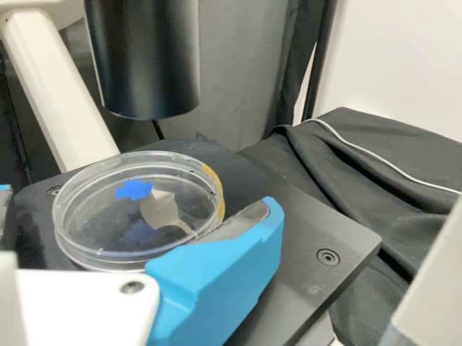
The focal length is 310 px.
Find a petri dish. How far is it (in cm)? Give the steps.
Position in the image: (133, 205)
Endpoints: (62, 249), (205, 165)
Size in the image = sqrt((205 - 62)^2 + (249 - 165)^2) = 166 px
Actual size ≈ 9.5 cm
Distance from the camera = focal length * actual size / size in the image = 310 * 9.5 / 166 = 17.7 cm
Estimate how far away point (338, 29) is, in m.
0.88
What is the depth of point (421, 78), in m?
0.77
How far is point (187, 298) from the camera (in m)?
0.07
